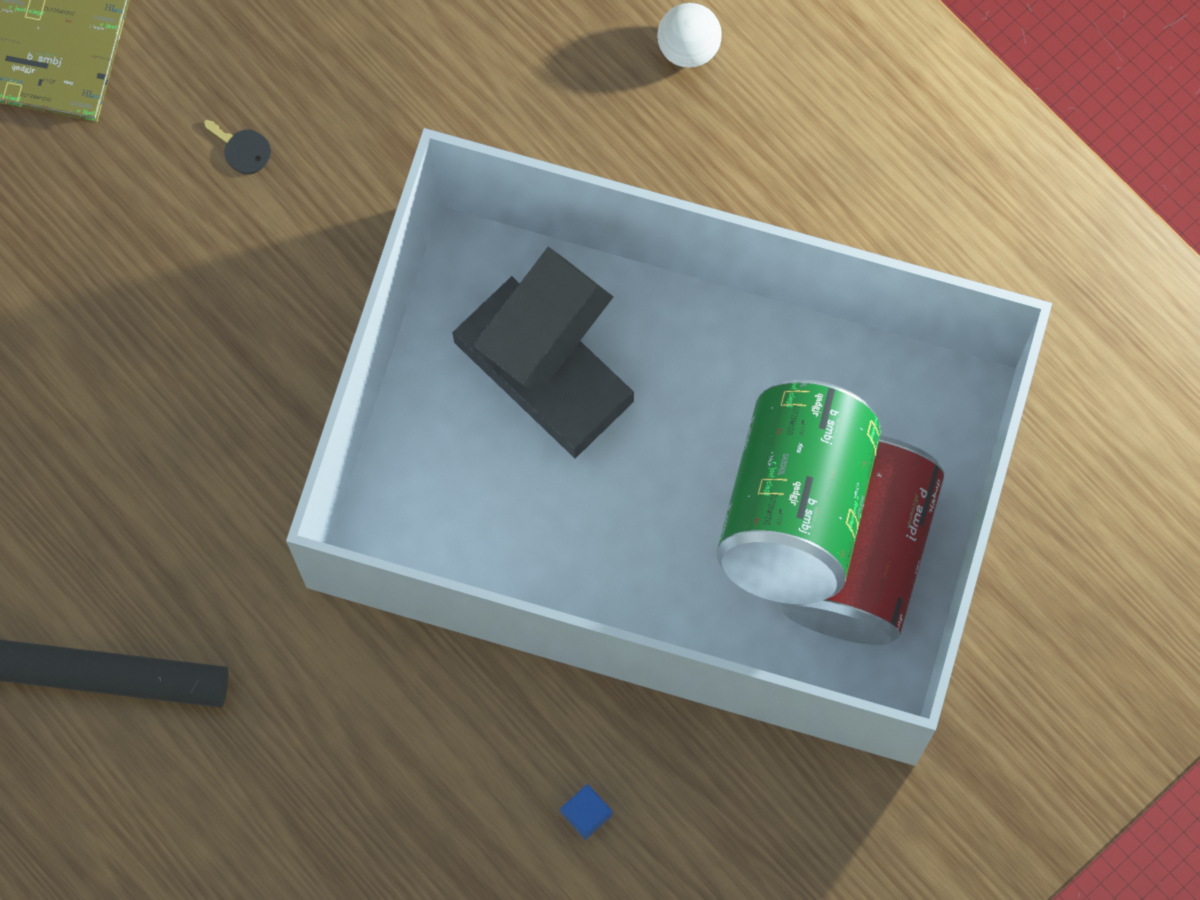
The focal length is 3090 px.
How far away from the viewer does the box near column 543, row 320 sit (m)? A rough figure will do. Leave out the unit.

1.8

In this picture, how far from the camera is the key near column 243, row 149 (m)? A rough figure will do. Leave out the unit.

1.9

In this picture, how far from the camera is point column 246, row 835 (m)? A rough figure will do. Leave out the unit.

1.8

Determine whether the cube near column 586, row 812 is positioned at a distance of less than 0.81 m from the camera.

No

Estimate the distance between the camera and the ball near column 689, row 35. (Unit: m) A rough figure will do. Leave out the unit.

1.9

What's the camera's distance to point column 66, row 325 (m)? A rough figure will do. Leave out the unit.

1.9

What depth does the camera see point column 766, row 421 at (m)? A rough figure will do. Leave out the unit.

1.8

